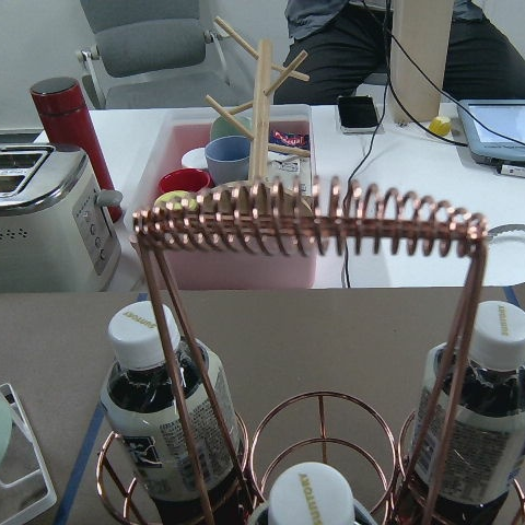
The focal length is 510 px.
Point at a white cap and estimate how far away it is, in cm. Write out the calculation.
Pixel: (503, 330)
Edges: (495, 370), (509, 305)
Size in the image = sqrt((509 - 495)^2 + (370 - 305)^2) = 66 px
Actual size: about 3.2 cm
Distance = focal length * actual size / size in the image = 510 * 3.2 / 66 = 24.7 cm
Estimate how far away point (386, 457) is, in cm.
41.3
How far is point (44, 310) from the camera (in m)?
0.544
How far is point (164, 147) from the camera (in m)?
0.786
